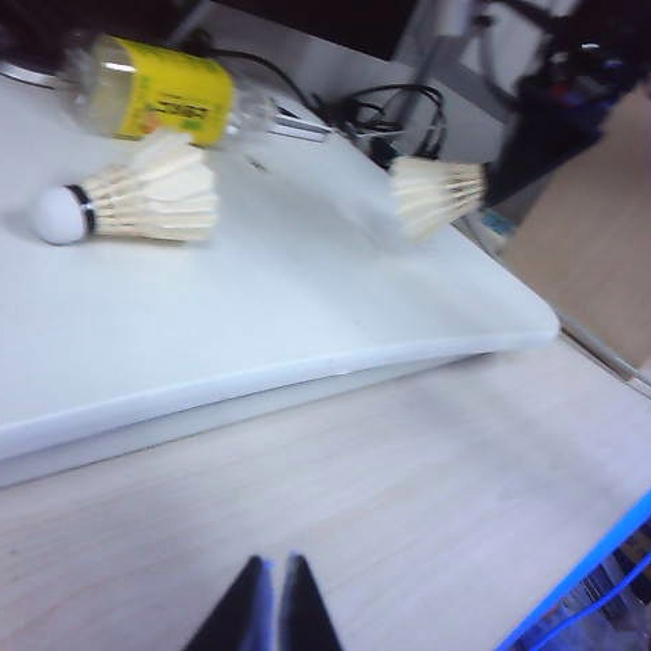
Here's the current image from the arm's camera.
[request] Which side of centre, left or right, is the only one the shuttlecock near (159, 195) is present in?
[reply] left
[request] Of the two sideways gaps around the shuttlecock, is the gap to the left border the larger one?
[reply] no
